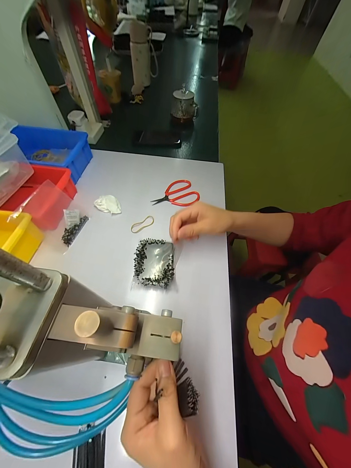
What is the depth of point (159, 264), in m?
0.32
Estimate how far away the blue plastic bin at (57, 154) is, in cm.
43.7
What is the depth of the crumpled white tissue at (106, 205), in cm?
39.5
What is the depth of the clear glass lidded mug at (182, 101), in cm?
63.0
